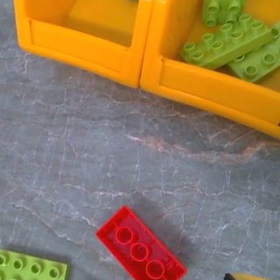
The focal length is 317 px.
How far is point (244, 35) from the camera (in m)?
0.241
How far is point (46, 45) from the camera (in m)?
0.270
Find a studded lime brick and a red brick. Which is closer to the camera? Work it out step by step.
Studded lime brick: at (31, 276), depth ~ 25.3 cm
Red brick: at (140, 253), depth ~ 22.8 cm
Comparison: 22.8 < 25.3
Answer: red brick
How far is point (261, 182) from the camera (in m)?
0.237
